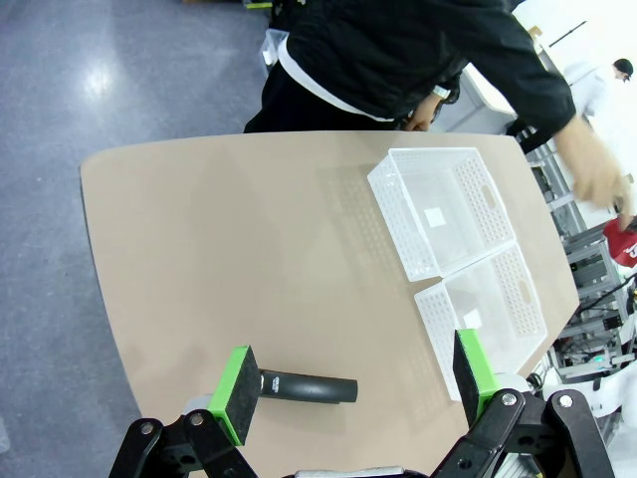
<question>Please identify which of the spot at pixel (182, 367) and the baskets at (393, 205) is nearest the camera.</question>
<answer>The spot at pixel (182, 367).</answer>
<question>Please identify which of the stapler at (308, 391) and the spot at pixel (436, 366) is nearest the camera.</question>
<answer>The stapler at (308, 391).</answer>
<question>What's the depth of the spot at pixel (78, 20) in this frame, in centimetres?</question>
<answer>About 129.3 centimetres.</answer>
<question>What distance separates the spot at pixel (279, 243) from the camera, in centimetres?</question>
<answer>About 47.5 centimetres.</answer>
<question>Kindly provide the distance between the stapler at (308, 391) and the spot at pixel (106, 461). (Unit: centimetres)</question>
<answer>About 100.3 centimetres.</answer>
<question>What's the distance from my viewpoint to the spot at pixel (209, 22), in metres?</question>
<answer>About 1.725 metres.</answer>
